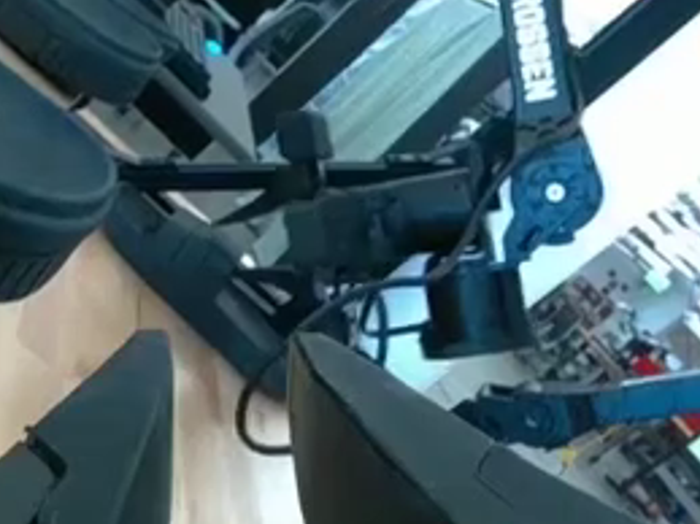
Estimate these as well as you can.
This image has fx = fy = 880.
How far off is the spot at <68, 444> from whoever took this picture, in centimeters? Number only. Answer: 7.1
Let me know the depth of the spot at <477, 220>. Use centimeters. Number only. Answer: 62.7
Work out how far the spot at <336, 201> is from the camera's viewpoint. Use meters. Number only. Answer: 0.651
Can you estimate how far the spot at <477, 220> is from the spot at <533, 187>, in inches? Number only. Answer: 1.6
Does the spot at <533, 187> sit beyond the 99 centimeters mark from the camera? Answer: No.
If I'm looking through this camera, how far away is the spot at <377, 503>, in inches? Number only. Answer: 3.1
